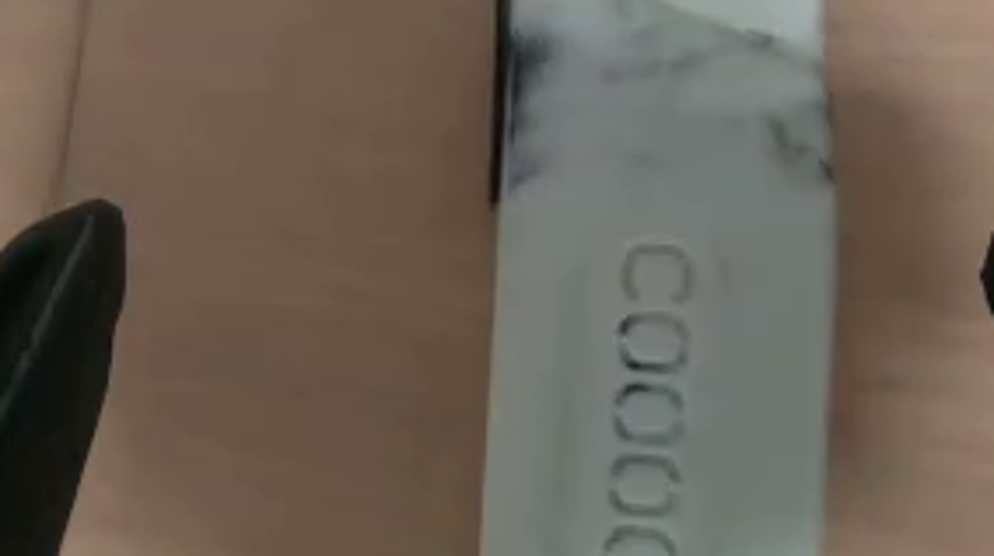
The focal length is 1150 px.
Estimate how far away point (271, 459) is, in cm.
16.7
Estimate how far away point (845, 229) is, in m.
0.174
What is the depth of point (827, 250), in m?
0.159
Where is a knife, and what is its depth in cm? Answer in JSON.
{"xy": [680, 449], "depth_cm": 15.4}
